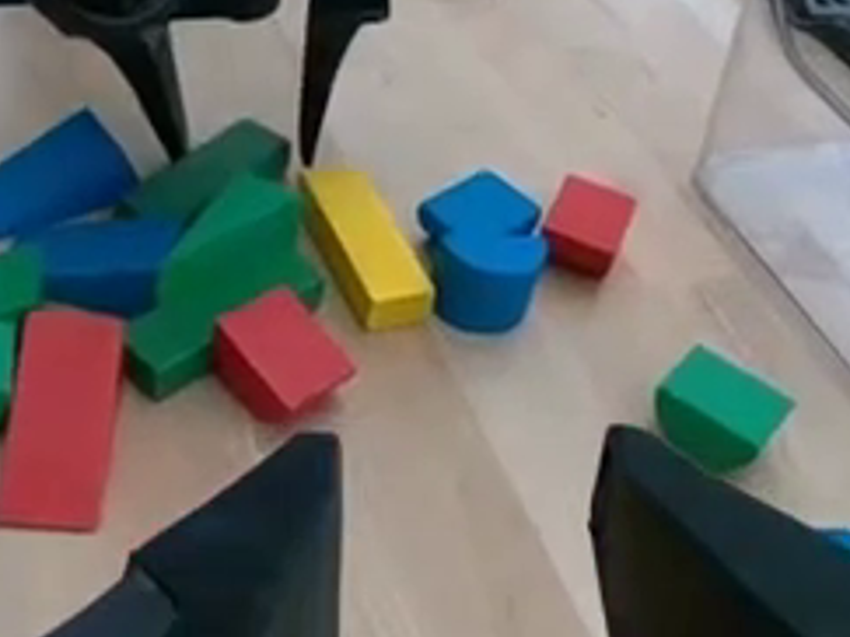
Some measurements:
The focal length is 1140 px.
The red block at pixel (61, 439) sits, compared with the green block at pixel (722, 411), to the left in the photo.
The move from the blue rectangular block at pixel (61, 180) to the green block at pixel (722, 411) in camera left/right, up/down and forward/back is 22.8 centimeters to the right, 7.9 centimeters down and 4.6 centimeters back.
The blue rectangular block at pixel (61, 180) is the target; the vertical direction the red block at pixel (61, 439) needs to travel in the image is up.
